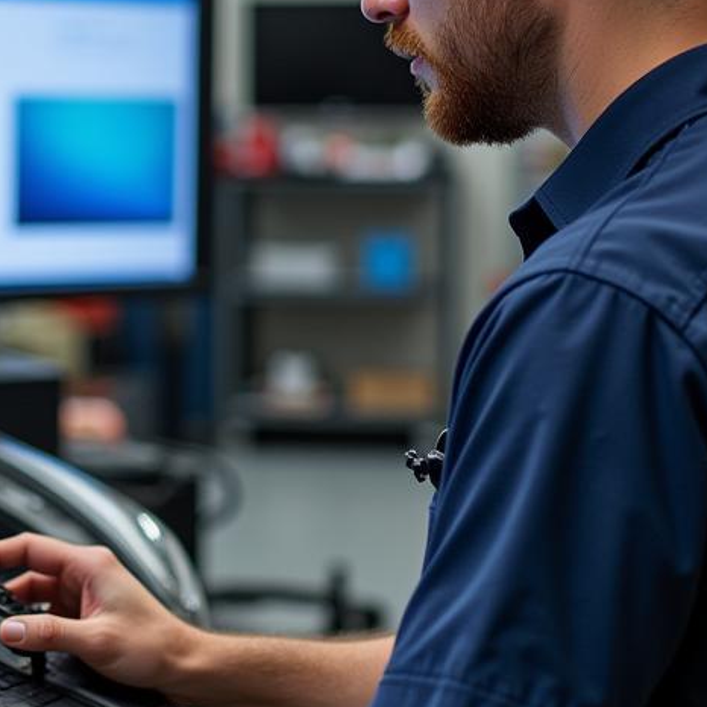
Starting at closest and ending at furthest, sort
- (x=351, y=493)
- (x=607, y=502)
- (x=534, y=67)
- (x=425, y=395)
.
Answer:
(x=607, y=502) < (x=534, y=67) < (x=351, y=493) < (x=425, y=395)

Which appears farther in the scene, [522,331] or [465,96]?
[465,96]

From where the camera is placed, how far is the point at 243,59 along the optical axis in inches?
385

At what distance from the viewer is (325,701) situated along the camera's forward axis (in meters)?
1.58

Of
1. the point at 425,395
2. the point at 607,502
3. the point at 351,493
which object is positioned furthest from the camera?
the point at 425,395

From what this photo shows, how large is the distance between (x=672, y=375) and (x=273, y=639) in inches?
26.3

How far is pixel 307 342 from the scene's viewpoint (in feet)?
31.2

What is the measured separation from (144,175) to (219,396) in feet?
19.2

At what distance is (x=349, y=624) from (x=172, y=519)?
1.07 meters

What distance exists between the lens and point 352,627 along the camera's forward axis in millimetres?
3918

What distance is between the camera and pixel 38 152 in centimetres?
284

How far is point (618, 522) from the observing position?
1.00m

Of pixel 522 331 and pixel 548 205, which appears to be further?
pixel 548 205

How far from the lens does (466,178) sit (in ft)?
31.2

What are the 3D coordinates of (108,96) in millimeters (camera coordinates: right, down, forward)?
(-390, -410, 2914)

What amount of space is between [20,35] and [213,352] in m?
6.13

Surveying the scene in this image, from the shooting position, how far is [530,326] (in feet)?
3.41

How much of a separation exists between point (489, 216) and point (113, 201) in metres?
6.74

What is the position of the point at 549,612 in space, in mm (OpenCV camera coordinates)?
(105, 139, 1002)

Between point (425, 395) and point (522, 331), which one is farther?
point (425, 395)

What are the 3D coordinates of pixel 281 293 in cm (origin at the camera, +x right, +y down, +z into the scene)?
(-35, -29, 886)

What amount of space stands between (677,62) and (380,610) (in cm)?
301

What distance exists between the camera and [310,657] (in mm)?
1589
